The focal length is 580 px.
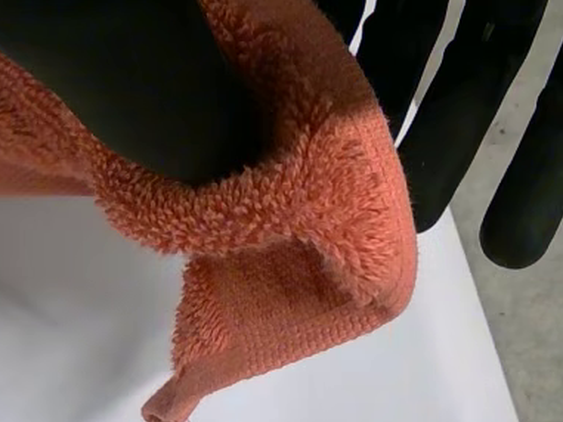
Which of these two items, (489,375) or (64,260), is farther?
(489,375)

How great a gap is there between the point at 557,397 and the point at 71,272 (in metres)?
0.56

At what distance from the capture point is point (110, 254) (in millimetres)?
231

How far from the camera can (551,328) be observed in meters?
0.58

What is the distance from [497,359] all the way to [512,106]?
27.0cm

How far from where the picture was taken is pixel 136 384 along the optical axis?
0.724ft

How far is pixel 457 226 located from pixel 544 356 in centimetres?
16.8

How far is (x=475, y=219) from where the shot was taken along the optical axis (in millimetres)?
612

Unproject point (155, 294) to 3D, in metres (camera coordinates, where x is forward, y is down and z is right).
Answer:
(0.243, 0.035, -0.051)

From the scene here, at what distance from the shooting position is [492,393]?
566mm

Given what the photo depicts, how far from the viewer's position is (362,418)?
34.1 centimetres

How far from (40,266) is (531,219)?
161 mm

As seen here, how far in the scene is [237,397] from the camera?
0.26 m

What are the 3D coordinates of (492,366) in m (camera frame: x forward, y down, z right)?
(0.586, 0.164, 0.222)

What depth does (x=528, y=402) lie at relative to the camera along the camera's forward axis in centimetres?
60.6

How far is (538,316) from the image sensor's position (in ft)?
1.93

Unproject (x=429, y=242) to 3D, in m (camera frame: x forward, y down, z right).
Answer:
(0.530, 0.030, 0.137)

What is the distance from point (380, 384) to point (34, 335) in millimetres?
239
